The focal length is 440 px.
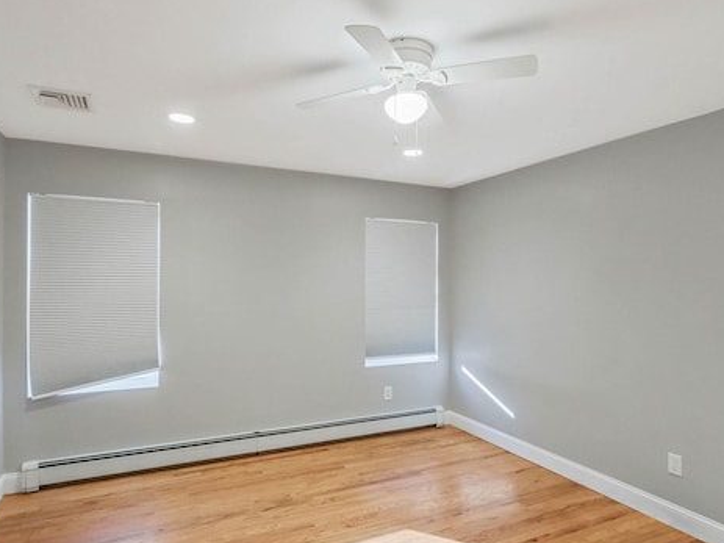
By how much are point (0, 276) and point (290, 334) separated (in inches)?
83.8

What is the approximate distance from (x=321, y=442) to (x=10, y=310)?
8.64ft

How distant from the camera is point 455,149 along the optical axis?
3.27 metres

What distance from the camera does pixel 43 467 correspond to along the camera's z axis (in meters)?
3.11

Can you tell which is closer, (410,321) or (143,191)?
(143,191)

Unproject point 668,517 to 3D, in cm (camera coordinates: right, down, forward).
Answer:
(188, 150, 280)

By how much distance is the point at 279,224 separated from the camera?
389 cm

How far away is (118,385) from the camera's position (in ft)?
11.0

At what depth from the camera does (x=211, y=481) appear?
3.29 metres

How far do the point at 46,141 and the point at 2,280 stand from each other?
3.36 feet

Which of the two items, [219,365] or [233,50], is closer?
[233,50]

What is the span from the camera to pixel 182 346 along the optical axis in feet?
11.6

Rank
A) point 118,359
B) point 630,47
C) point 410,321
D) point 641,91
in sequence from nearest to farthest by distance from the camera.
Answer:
point 630,47 → point 641,91 → point 118,359 → point 410,321

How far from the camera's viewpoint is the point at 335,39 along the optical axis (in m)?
1.73

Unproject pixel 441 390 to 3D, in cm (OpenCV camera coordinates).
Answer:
(83, 123, 468)

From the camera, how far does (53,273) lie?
10.3 ft

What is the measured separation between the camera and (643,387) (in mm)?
2944

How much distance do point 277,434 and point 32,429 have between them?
5.86ft

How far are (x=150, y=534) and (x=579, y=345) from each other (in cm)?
311

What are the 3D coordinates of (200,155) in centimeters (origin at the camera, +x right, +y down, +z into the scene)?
(-129, -93, 345)

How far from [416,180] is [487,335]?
1.64 m

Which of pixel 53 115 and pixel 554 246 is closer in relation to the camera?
pixel 53 115

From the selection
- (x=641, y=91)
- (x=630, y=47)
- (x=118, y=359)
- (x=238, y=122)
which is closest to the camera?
(x=630, y=47)
